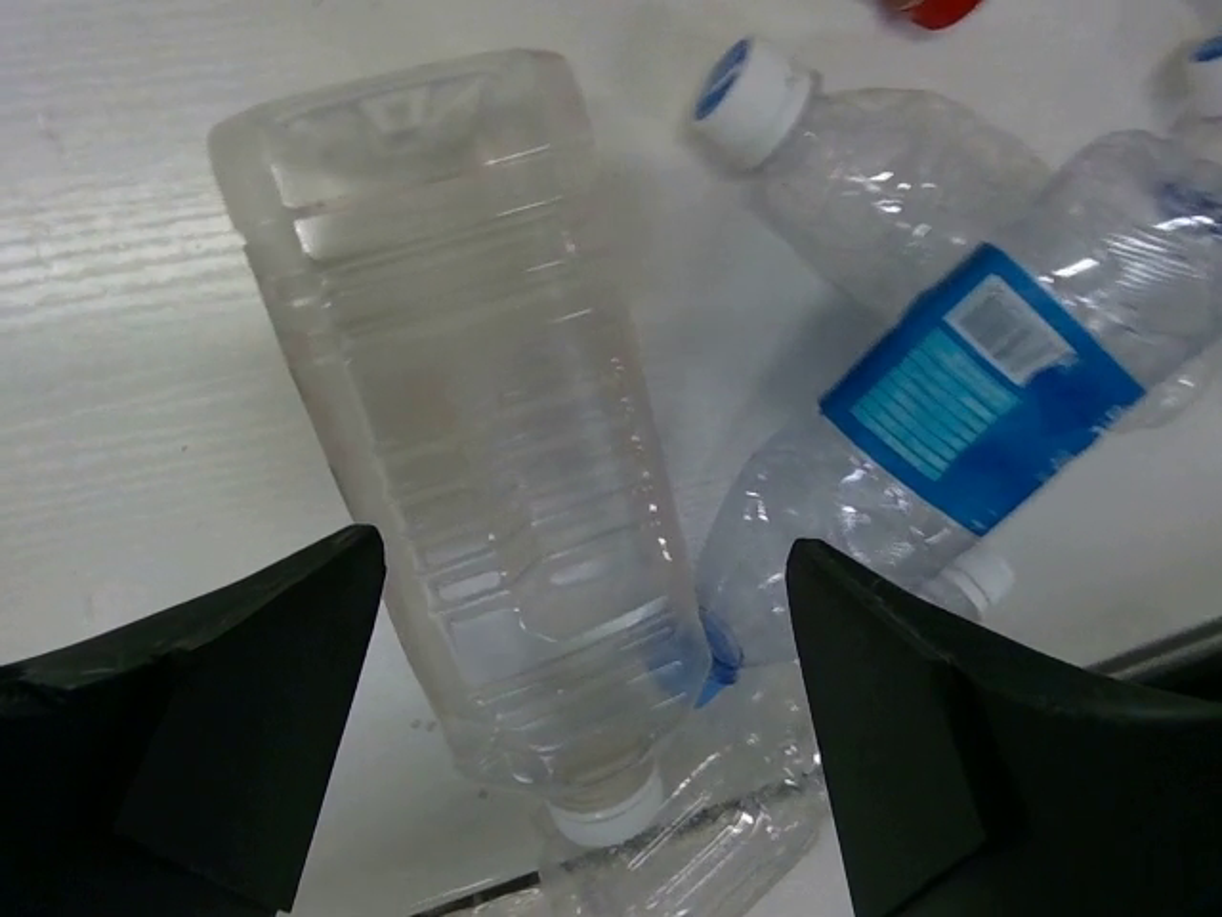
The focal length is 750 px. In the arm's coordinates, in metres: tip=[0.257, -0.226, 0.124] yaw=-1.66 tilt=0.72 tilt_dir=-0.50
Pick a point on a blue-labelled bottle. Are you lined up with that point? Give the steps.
Blue-labelled bottle: at (993, 373)
Going straight down, the gripper lands at: (485, 443)
Offset right in the picture ≈ 0.122 m
Offset up in the picture ≈ 0.029 m
Picture right, in the arm's axes = (cos(yaw), sin(yaw)) = (cos(-1.66), sin(-1.66)) = (-0.089, -0.996)
Picture up, in the arm's axes = (-sin(yaw), cos(yaw)) = (0.996, -0.089)
Move = offset right * picture right + offset up * picture up = 0.122 * (-0.089, -0.996) + 0.029 * (0.996, -0.089) = (0.018, -0.124) m
Target = tip + move = (0.257, -0.226) + (0.018, -0.124) = (0.275, -0.350) m
Distance to move = sqrt(0.018^2 + (-0.124)^2) = 0.125 m
Lined up (within 0.02 m)? 0.125 >= 0.02, so no
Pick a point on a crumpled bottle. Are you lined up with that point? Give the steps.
Crumpled bottle: at (730, 862)
Going straight down, the gripper lands at: (485, 443)
Offset right in the picture ≈ 0.101 m
Offset up in the picture ≈ -0.195 m
Picture right, in the arm's axes = (cos(yaw), sin(yaw)) = (cos(-1.66), sin(-1.66)) = (-0.089, -0.996)
Picture up, in the arm's axes = (-sin(yaw), cos(yaw)) = (0.996, -0.089)
Move = offset right * picture right + offset up * picture up = 0.101 * (-0.089, -0.996) + (-0.195) * (0.996, -0.089) = (-0.203, -0.083) m
Target = tip + move = (0.257, -0.226) + (-0.203, -0.083) = (0.054, -0.309) m
Distance to move = sqrt((-0.203)^2 + (-0.083)^2) = 0.219 m
Lined up (within 0.02 m)? 0.219 >= 0.02, so no
